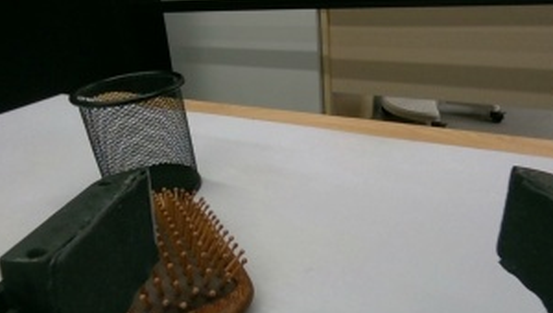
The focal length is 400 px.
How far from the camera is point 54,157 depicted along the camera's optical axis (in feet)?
1.523

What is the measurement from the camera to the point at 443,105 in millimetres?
2186

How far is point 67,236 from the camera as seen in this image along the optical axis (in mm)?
67

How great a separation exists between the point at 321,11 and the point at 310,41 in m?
0.114

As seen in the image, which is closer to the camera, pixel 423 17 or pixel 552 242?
pixel 552 242

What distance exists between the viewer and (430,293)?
0.229 meters

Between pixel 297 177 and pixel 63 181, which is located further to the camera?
pixel 63 181

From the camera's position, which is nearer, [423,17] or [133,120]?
[133,120]

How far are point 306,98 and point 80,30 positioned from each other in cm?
85.0

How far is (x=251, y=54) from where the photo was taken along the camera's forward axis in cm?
168.5

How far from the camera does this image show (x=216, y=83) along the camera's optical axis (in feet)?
6.046

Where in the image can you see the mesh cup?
(137, 129)

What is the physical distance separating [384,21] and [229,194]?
1.228 meters

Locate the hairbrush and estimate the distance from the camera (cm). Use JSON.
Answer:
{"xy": [192, 293], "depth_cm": 21.6}

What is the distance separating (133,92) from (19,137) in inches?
10.99

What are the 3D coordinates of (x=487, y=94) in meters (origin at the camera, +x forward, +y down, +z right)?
(1.336, -0.210, 0.720)

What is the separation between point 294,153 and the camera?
1.381 feet

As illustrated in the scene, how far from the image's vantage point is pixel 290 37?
1569mm

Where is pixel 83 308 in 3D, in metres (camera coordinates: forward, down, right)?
(0.068, 0.026, -0.032)
